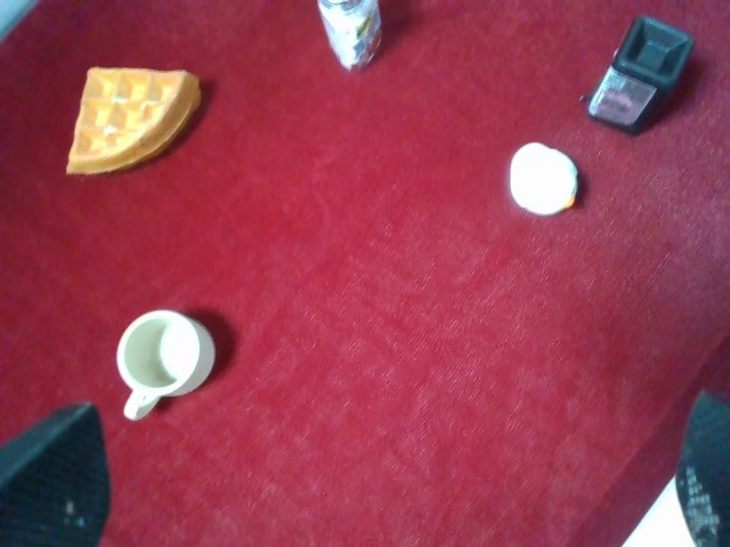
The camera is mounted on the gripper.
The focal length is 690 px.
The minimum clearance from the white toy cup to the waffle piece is 4.5 inches.
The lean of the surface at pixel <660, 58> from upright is 79°.
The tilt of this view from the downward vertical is 12°.
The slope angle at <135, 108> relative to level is 6°.
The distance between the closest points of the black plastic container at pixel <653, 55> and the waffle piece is 10.9 inches.
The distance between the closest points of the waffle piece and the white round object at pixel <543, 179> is 9.1 inches.
